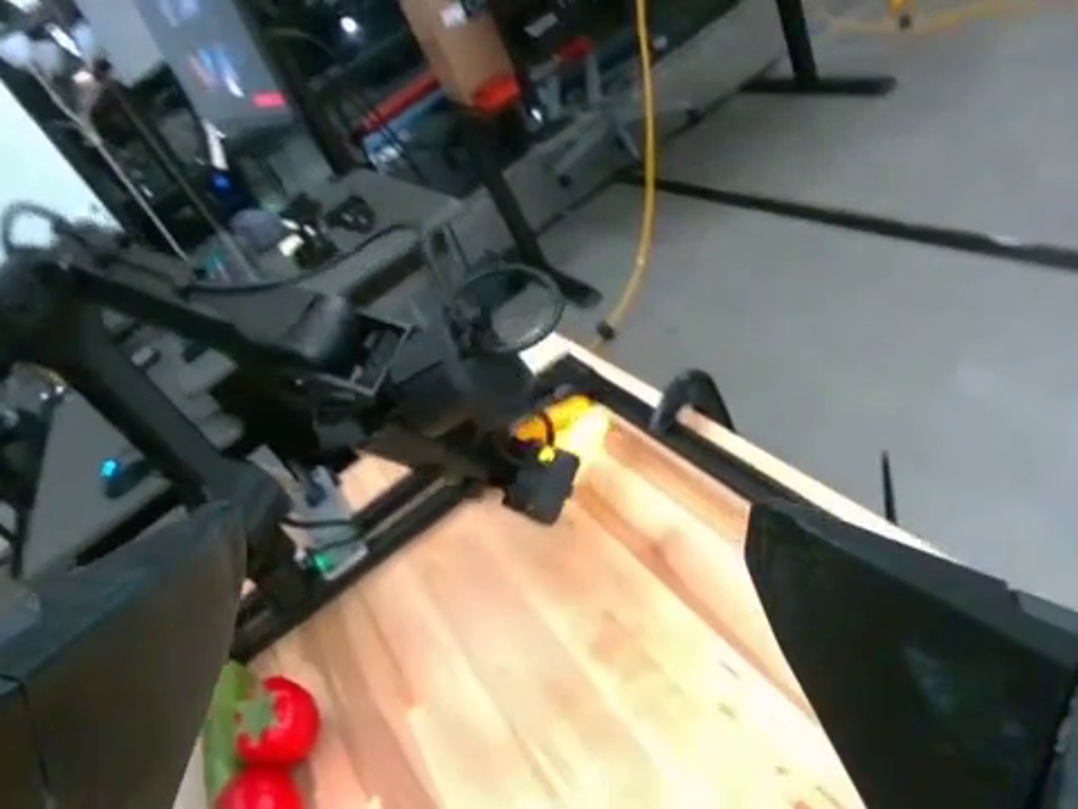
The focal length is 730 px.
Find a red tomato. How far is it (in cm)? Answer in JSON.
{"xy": [279, 717], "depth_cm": 56.8}
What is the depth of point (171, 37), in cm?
114.2
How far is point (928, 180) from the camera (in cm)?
222.0
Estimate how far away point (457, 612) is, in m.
0.64
